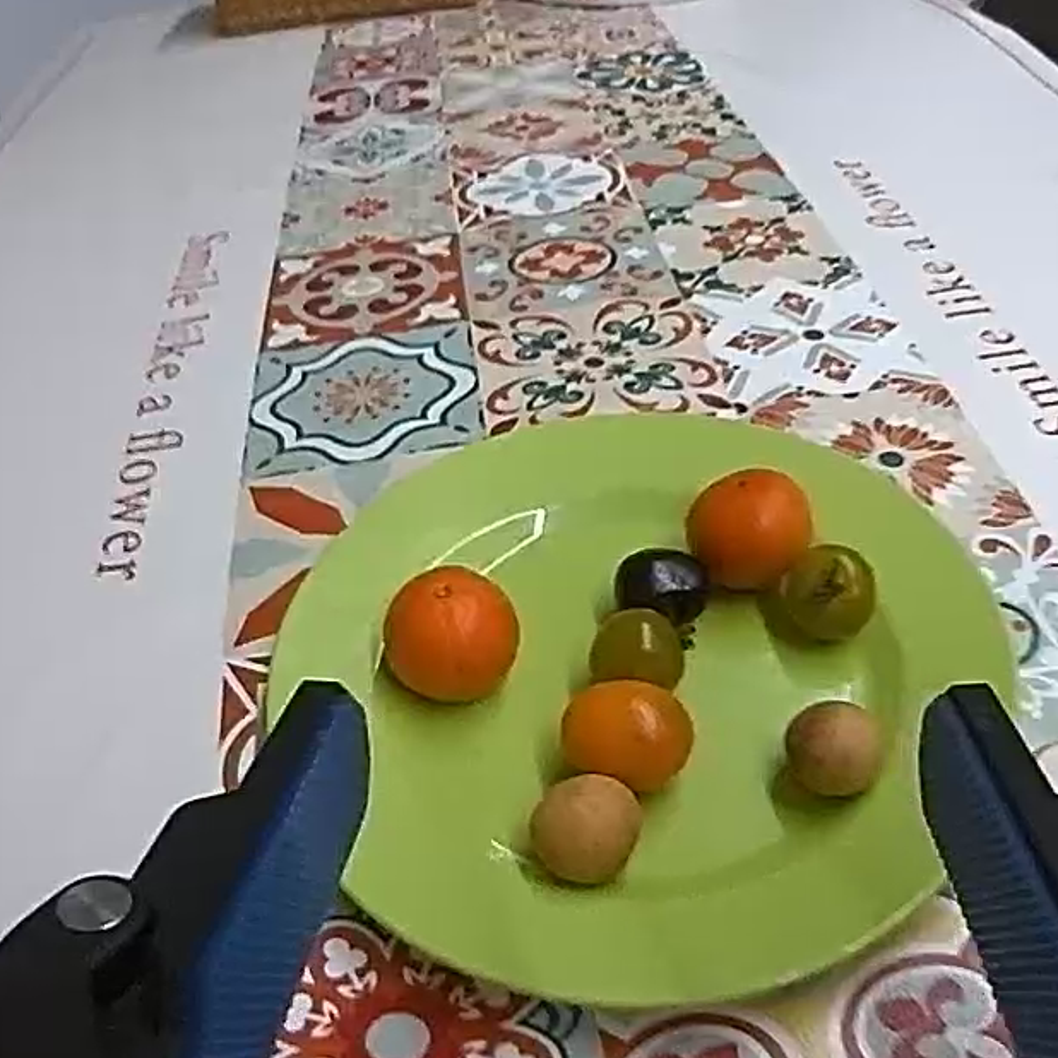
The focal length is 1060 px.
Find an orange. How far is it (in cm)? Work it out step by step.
Pixel: (451, 630)
Edges: (451, 565), (451, 702)
Size in the image = 702 − 565 = 137 px
True size ≈ 3.9 cm
Distance from the camera = focal length × true size / size in the image = 1060 × 3.9 / 137 = 30.2 cm
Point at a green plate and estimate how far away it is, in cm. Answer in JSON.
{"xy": [755, 885], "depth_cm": 24.6}
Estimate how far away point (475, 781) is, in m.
0.279
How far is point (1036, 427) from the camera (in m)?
0.411
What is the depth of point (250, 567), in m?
0.354
